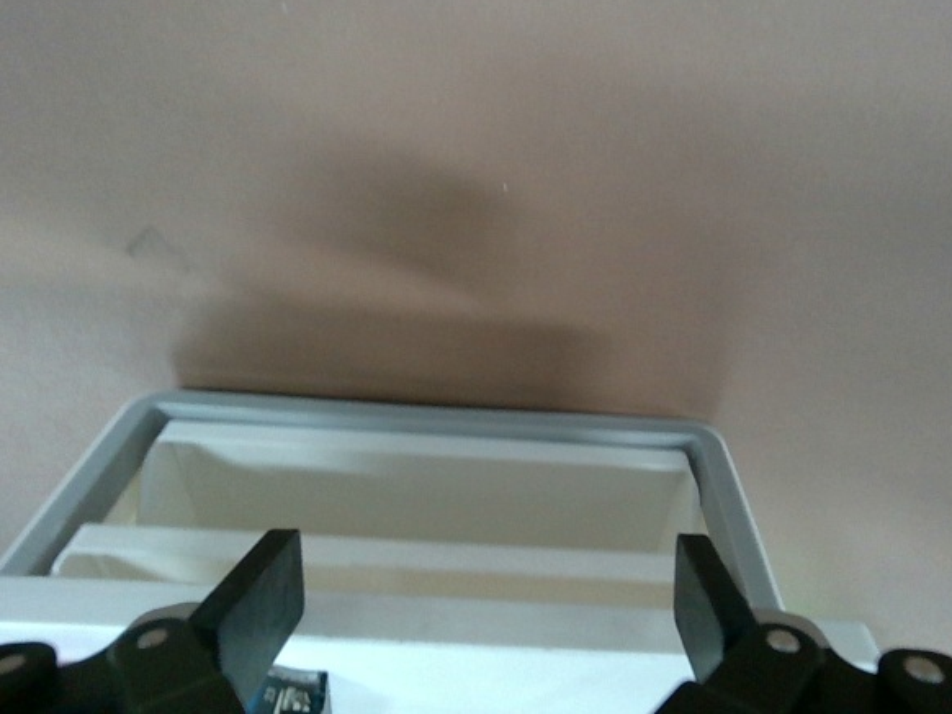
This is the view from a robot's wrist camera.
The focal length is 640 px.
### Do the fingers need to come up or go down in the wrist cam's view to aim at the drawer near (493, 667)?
down

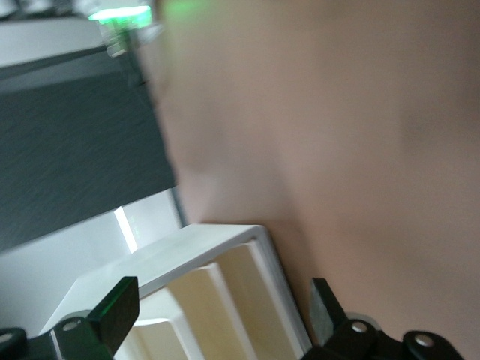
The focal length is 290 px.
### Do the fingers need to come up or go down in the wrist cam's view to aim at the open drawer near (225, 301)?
down

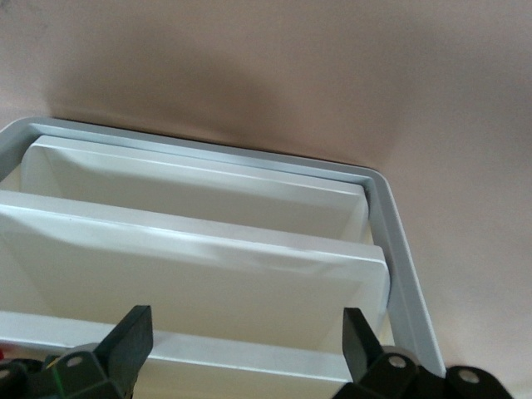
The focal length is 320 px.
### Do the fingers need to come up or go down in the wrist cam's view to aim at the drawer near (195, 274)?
up

